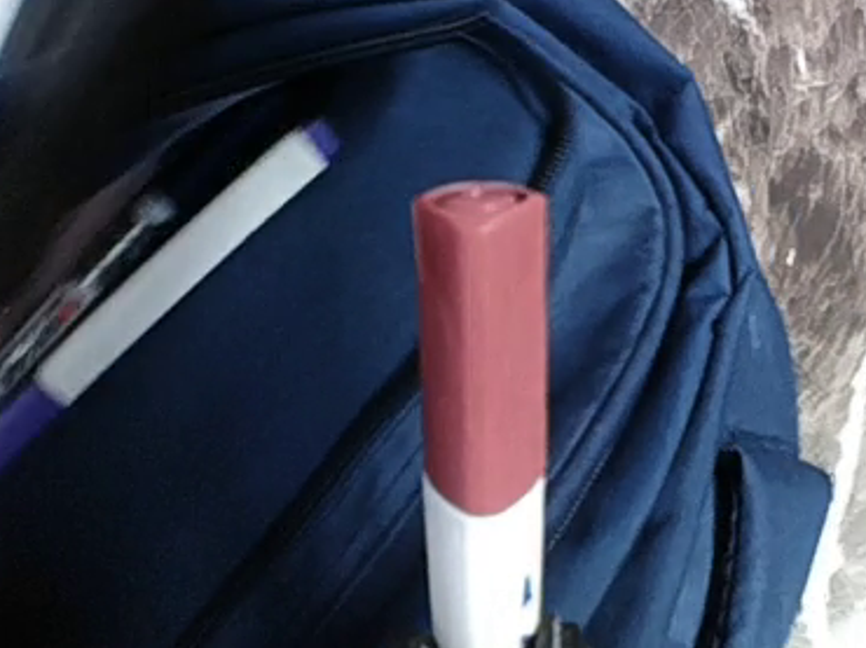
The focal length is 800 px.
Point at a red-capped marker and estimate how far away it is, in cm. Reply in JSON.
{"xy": [480, 232], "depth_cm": 6.9}
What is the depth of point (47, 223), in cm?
8.1
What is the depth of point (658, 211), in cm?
17.9
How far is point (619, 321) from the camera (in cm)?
16.4
